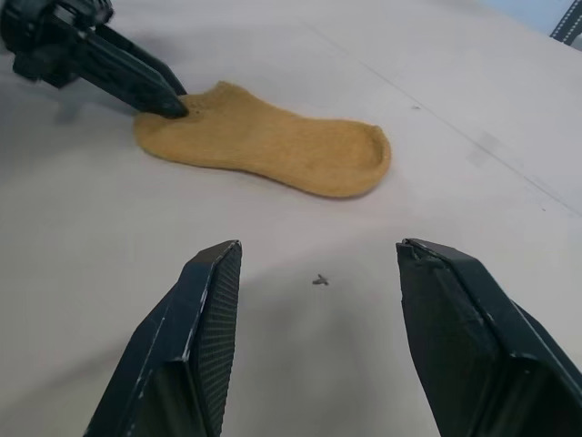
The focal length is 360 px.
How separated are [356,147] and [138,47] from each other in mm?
173

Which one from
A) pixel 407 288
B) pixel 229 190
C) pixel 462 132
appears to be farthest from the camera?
pixel 462 132

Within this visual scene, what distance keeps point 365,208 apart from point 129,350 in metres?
0.183

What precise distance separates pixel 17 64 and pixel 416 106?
29.8 cm

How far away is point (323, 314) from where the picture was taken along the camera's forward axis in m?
0.151

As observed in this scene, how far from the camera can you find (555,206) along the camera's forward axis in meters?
0.262

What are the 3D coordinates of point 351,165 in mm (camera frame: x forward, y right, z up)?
(249, 45, 38)

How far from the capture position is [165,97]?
0.241 m

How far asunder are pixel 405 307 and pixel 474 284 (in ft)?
0.094

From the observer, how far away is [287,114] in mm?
273

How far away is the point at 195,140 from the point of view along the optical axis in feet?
0.766

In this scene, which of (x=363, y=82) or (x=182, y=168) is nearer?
(x=182, y=168)

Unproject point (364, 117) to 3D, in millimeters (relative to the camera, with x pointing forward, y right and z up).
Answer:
(293, 63, 83)

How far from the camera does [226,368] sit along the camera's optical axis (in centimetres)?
7.8

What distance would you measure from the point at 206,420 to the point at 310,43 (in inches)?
14.78

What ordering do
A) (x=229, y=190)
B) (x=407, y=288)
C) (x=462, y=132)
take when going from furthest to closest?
(x=462, y=132) → (x=229, y=190) → (x=407, y=288)

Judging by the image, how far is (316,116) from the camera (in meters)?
0.283

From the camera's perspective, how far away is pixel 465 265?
0.072 m

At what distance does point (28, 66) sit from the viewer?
210 mm

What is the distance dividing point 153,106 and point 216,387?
21.8cm

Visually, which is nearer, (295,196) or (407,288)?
(407,288)

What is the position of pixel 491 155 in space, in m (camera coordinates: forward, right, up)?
(0.291, 0.168, 0.053)
